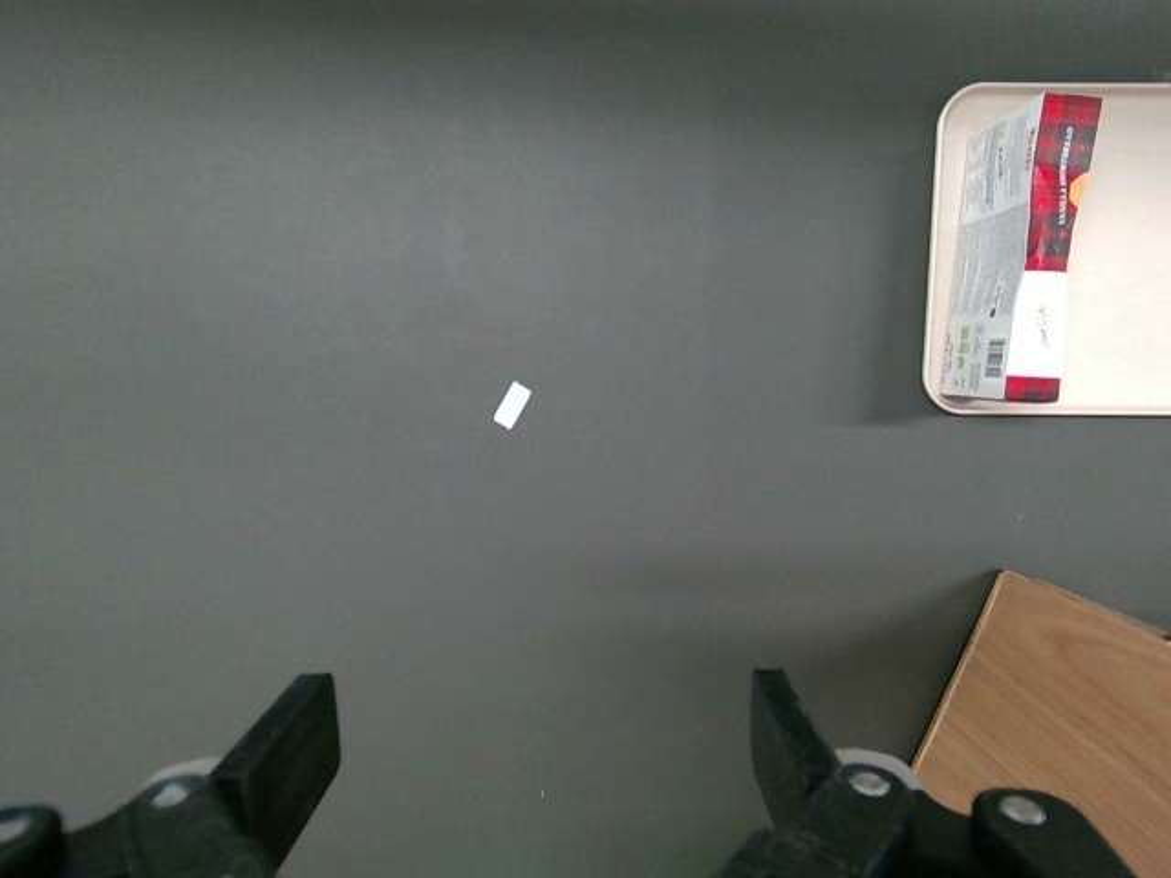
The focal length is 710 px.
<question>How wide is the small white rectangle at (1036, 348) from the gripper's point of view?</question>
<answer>0.035m.</answer>
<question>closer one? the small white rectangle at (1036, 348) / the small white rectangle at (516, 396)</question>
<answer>The small white rectangle at (1036, 348).</answer>
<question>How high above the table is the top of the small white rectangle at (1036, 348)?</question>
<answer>0.107m.</answer>
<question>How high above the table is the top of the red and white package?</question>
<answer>0.107m.</answer>
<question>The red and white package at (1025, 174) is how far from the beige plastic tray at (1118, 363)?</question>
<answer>0.214m.</answer>
